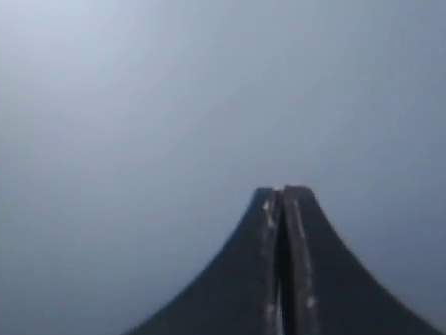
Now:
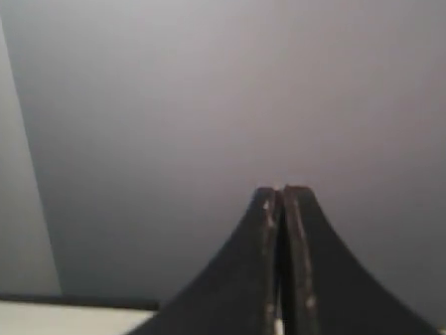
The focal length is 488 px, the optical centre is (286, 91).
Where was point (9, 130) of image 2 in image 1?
out of view
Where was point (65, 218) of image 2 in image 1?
out of view
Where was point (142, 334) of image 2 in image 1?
on the gripper
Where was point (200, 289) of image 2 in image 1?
on the gripper
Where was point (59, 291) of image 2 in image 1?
out of view
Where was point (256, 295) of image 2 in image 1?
on the gripper
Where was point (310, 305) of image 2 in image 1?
on the gripper
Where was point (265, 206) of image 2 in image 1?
on the gripper
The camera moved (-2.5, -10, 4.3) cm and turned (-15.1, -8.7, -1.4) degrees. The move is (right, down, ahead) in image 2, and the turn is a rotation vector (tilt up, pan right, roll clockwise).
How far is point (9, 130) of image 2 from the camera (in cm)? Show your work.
In image 1: out of view, so can't triangulate
Estimated depth ~ 97.9 cm
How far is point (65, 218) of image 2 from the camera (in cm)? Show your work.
In image 1: out of view, so can't triangulate
Estimated depth ~ 104.1 cm
